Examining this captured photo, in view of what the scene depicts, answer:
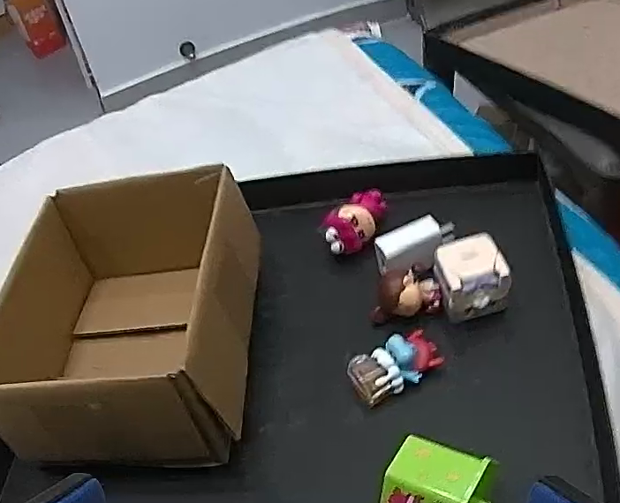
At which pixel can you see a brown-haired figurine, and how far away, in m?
(406, 296), 0.449 m

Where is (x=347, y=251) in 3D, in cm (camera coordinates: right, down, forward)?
(2.9, -0.1, 51.8)

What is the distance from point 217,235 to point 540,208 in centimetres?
26.9

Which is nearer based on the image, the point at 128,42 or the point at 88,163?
the point at 88,163

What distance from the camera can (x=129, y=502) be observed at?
40.0cm

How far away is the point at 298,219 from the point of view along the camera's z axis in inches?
22.66

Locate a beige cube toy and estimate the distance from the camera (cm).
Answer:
(472, 278), 43.0 cm

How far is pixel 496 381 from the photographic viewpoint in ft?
1.376

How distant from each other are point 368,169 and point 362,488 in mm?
278

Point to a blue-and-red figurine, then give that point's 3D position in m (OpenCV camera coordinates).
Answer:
[397, 364], at (0.057, 0.073, 0.421)

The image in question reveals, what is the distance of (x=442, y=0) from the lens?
879 millimetres

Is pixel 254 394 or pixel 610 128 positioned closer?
pixel 254 394

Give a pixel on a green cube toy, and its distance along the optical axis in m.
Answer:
(439, 490), 0.317 m

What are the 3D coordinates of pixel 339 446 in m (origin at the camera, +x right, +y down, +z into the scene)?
(0.019, 0.124, 0.407)

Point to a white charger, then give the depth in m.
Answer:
[406, 243], 0.476 m

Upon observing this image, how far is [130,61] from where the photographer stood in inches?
67.82

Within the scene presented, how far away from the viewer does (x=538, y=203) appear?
1.733 feet

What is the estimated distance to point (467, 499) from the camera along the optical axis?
30.9 centimetres

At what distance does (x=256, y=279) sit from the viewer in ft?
1.604

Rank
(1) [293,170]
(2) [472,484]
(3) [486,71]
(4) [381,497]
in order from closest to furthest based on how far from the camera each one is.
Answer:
(2) [472,484] → (4) [381,497] → (1) [293,170] → (3) [486,71]

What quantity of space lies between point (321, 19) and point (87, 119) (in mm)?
727

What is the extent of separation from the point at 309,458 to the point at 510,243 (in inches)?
9.17

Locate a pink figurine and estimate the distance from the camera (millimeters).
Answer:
(353, 223), 516 millimeters
